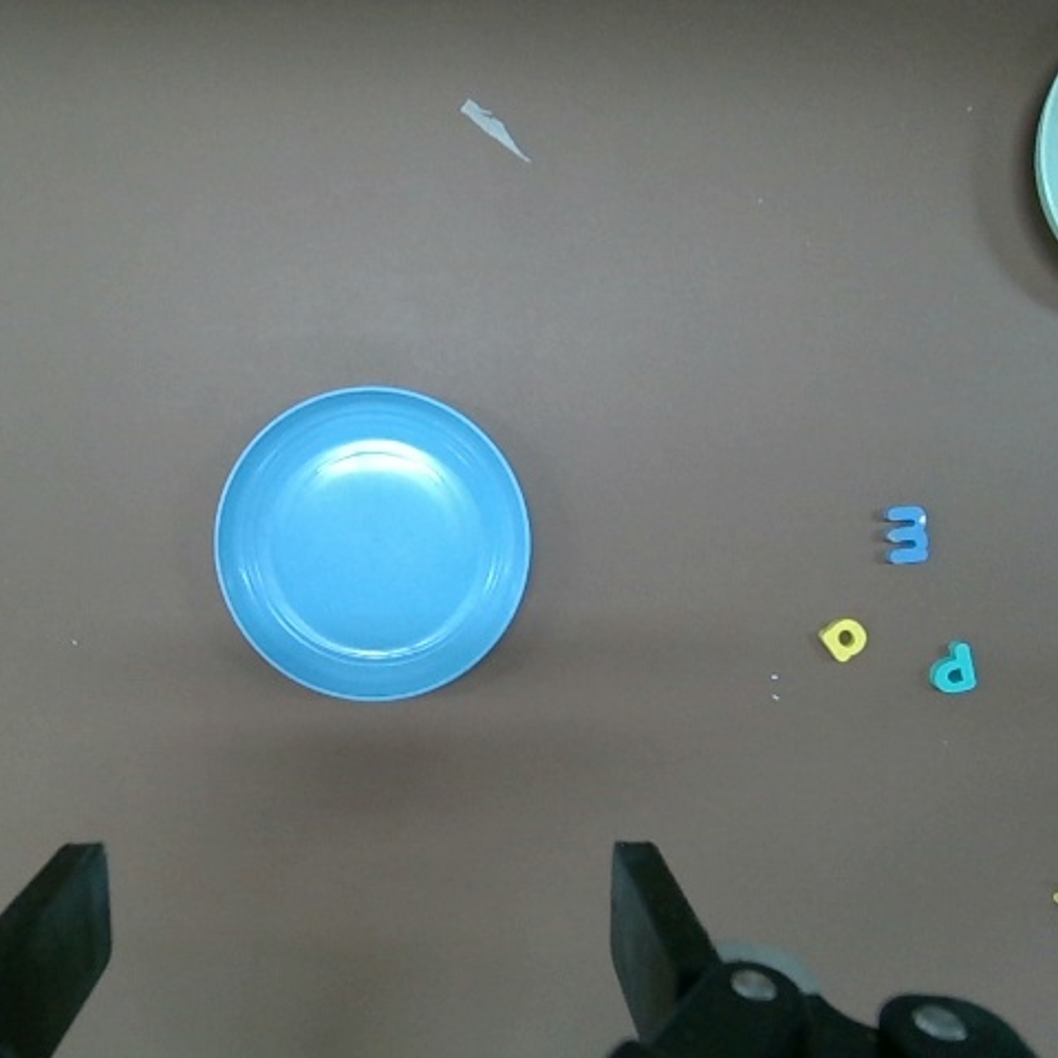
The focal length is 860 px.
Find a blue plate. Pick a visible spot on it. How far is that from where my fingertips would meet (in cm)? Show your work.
Where the fingertips would meet: at (363, 861), depth: about 16.4 cm
Blue plate: at (373, 541), depth: about 55.1 cm
Ahead = object depth - fingertip depth = 55.1 - 16.4 = 38.7 cm
Right of the fingertips: about -1.7 cm
Down from the fingertips: about -6.1 cm
Straight-line distance = sqrt(ahead^2 + right^2 + down^2) = sqrt(38.7^2 + (-1.7)^2 + (-6.1)^2) = 39.2 cm
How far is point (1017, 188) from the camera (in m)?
0.53
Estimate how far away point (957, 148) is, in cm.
52.6
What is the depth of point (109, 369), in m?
0.55
